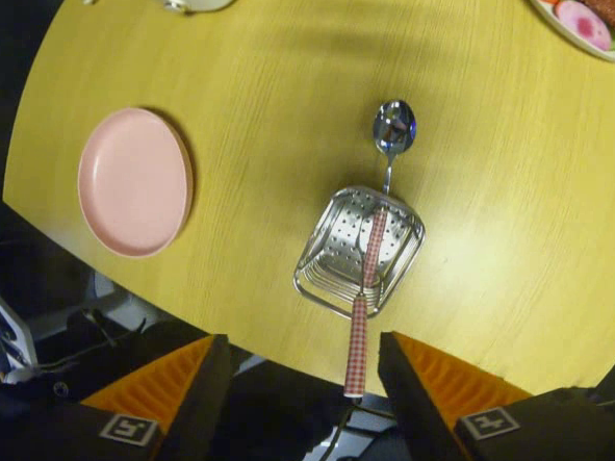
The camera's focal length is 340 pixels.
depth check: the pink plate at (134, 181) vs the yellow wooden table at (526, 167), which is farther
the pink plate
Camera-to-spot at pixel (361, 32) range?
30.8 centimeters
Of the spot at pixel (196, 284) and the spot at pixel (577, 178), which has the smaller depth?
the spot at pixel (577, 178)
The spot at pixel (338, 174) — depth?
33.9 centimeters
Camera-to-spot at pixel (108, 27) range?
40.2 centimeters
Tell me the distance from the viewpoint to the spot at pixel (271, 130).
35.3 centimeters
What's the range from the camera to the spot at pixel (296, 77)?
33.6 centimeters
